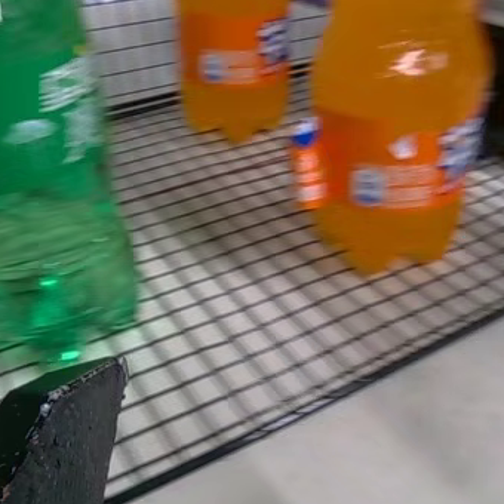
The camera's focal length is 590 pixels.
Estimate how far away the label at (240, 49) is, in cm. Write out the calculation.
Actual size ≈ 5.6 cm
Edges: (181, 49), (288, 49)
Size in the image = 288 - 181 = 107 px
Depth = focal length × actual size / size in the image = 590 × 5.6 / 107 = 30.9 cm
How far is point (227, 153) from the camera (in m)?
0.329
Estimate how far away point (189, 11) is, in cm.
29.3
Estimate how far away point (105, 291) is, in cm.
19.9
